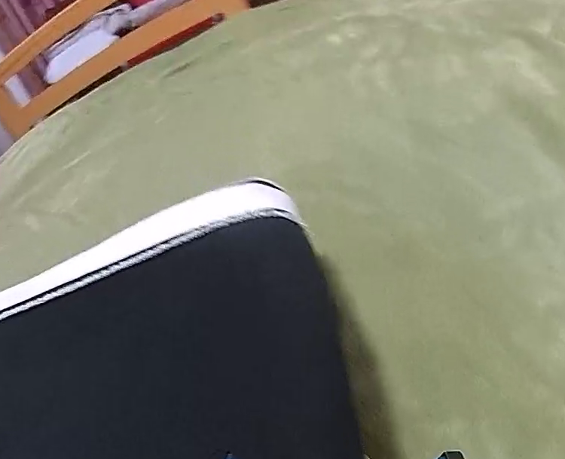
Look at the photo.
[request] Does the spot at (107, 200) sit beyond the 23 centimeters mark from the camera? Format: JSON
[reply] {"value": true}
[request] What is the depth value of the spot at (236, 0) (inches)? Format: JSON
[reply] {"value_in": 39.0}
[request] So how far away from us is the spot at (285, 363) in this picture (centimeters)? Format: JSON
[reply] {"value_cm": 15.9}
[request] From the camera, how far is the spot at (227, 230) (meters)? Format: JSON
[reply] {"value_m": 0.226}
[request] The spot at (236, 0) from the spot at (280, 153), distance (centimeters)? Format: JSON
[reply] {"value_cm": 74.6}
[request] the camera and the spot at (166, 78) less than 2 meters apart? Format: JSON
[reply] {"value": true}
